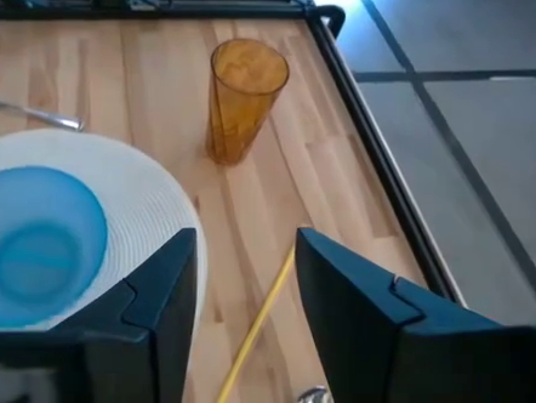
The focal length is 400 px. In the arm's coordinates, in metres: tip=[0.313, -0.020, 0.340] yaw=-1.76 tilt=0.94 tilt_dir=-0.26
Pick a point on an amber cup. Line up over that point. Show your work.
Amber cup: at (250, 68)
Spot straight below the gripper: (193, 386)
Error right in the image ≈ 0.049 m
Error up in the image ≈ 0.327 m
Image right, in the arm's axes = (cos(yaw), sin(yaw)) = (cos(-1.76), sin(-1.76)) = (-0.188, -0.982)
Image up, in the arm's axes = (-sin(yaw), cos(yaw)) = (0.982, -0.188)
Move = error right × image right + error up × image up = 0.049 × (-0.188, -0.982) + 0.327 × (0.982, -0.188) = (0.312, -0.110) m
Goal = tip + move = (0.313, -0.020) + (0.312, -0.110) = (0.625, -0.130) m
Length of the move = √(0.312² + (-0.110)²) = 0.331 m
Lined up already (within 0.02 m)? 0.331 ≥ 0.02, so no
